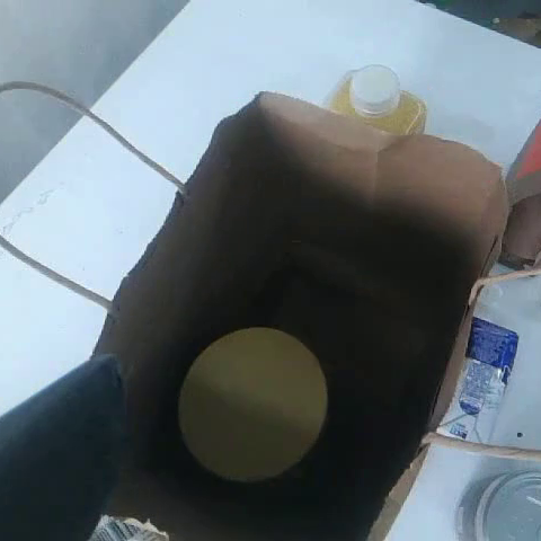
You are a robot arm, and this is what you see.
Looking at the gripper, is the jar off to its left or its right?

left

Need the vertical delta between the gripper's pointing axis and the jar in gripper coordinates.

down by 13.8 cm

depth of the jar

34.0 cm

